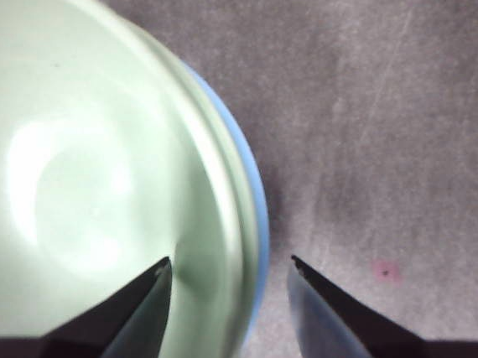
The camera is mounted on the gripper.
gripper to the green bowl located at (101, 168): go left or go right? Going by the photo, left.
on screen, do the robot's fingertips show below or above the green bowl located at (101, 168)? The robot's fingertips appear below the green bowl located at (101, 168) in the shot.
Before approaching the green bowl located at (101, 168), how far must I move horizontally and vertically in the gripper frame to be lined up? It's 5.2 cm left and 2.6 cm up in the gripper's frame.
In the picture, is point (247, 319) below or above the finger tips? Point (247, 319) appears below the finger tips in the picture.
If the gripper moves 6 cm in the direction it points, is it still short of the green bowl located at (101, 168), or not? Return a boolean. False
